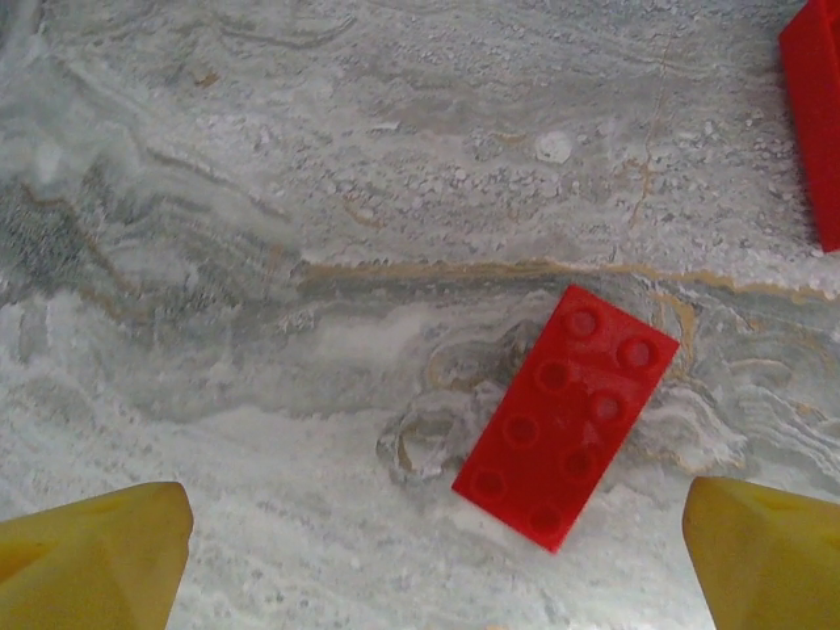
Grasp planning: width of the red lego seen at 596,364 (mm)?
About 31mm.
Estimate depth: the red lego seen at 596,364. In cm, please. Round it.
Around 13cm.
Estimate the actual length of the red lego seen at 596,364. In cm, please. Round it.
Approximately 6cm.
